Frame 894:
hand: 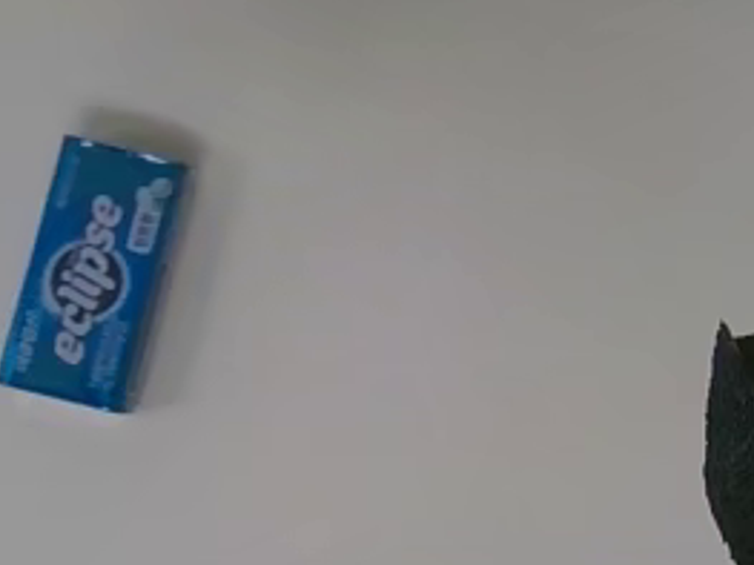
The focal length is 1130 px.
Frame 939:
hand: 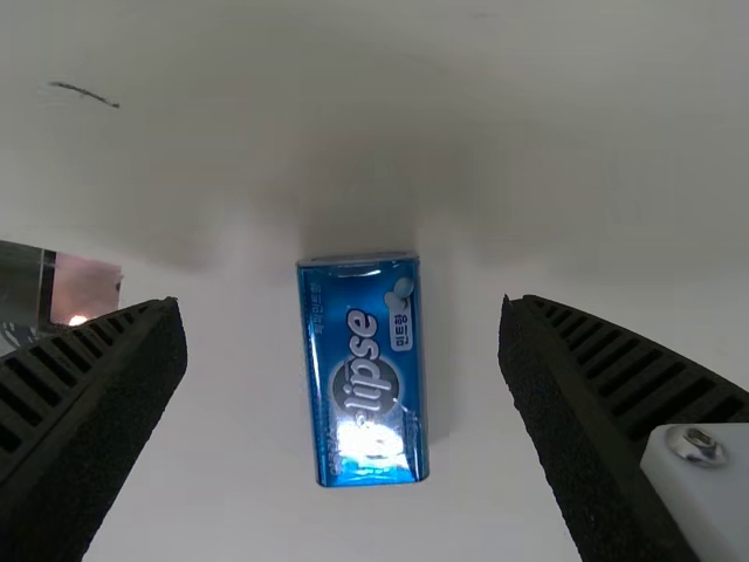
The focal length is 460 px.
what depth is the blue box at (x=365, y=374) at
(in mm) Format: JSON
{"result_mm": 147}

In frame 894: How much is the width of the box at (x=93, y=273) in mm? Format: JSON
{"result_mm": 39}

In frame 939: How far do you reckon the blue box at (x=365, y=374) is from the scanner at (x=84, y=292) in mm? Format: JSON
{"result_mm": 107}

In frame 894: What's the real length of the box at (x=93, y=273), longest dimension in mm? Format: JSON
{"result_mm": 76}

